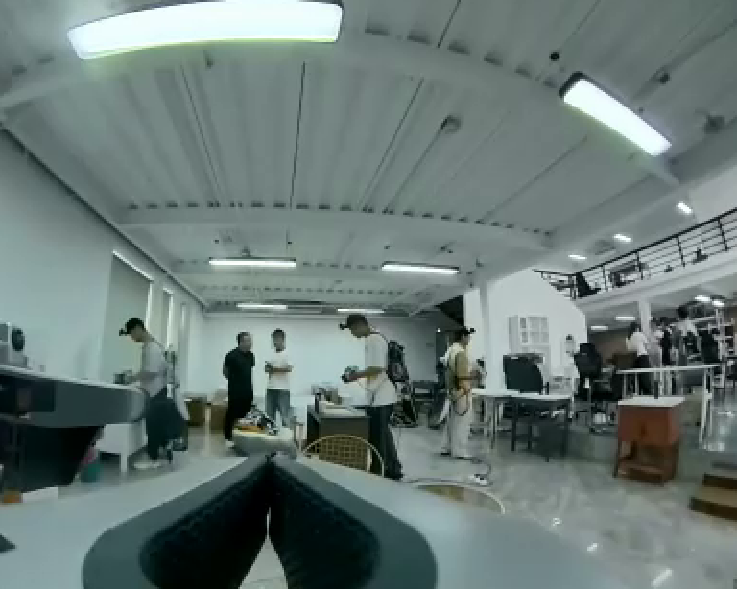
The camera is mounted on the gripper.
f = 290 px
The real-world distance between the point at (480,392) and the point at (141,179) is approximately five hundred forty-seven centimetres.
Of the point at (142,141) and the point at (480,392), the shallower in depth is the point at (142,141).
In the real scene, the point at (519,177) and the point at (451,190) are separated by sixty-eight centimetres, point to point.
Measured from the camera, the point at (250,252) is four hundred ten centimetres away.
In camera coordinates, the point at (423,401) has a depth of six hundred twenty-six centimetres.
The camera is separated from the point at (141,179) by two hundred one centimetres.
